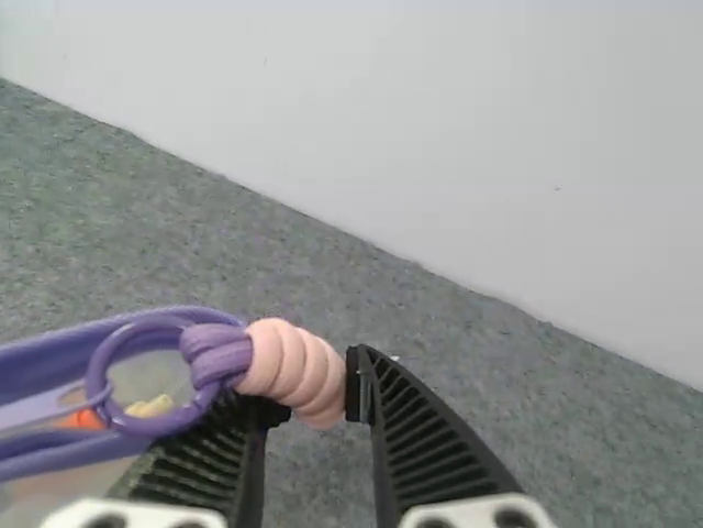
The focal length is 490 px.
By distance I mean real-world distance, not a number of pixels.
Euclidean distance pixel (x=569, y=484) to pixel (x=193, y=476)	37.5 cm
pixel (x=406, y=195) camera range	47.8 cm
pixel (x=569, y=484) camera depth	37.9 cm
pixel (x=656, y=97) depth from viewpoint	36.2 cm
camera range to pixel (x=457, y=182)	45.2 cm
